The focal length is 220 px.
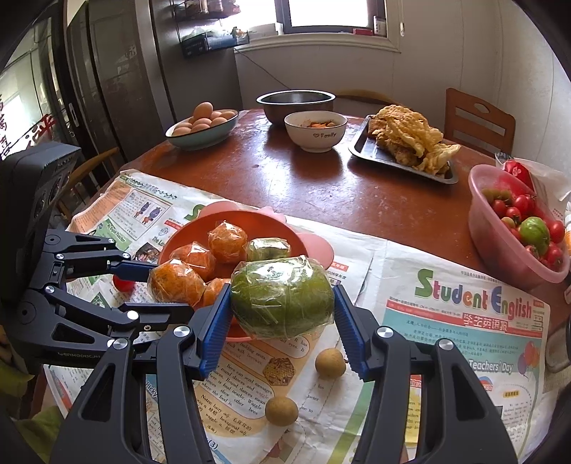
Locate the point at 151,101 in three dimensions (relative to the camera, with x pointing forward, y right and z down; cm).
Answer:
(62.6, -51.6, -52.9)

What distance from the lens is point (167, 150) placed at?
1.580 feet

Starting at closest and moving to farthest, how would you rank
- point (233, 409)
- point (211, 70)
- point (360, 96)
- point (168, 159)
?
point (233, 409) < point (168, 159) < point (211, 70) < point (360, 96)

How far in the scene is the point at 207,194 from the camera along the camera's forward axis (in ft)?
0.977

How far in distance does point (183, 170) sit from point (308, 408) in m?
0.419

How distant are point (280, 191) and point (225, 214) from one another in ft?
0.312

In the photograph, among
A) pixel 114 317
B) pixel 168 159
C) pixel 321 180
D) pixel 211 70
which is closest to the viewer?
pixel 114 317

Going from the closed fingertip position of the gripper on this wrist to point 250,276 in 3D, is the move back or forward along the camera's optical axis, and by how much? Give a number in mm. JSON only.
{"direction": "back", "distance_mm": 25}

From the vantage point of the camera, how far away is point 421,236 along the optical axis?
0.226m

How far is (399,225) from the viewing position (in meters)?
0.240

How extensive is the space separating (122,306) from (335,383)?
160 millimetres

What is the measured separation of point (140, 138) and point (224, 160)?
77.5 centimetres

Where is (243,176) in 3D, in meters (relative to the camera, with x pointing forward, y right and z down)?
(0.339, -0.063, -0.095)

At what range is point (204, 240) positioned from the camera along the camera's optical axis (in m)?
0.231

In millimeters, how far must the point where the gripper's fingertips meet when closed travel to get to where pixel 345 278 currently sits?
88

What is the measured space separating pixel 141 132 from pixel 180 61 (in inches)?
14.54

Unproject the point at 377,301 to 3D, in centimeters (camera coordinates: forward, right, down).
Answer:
(17.7, 8.5, 5.8)

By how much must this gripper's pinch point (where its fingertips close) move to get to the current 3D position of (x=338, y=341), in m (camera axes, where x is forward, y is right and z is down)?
(0.030, 0.044, 0.049)

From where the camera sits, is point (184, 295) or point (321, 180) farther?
point (321, 180)

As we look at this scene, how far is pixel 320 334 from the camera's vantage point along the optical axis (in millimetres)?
165

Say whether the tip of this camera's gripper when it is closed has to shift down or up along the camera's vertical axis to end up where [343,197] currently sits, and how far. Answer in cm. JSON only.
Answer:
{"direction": "up", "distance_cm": 8.7}

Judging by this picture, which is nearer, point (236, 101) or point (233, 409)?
point (233, 409)

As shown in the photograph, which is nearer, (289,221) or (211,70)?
(289,221)

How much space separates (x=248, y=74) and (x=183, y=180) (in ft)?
3.469

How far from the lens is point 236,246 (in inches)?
7.92

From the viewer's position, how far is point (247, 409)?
0.125m

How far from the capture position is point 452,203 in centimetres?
25.8
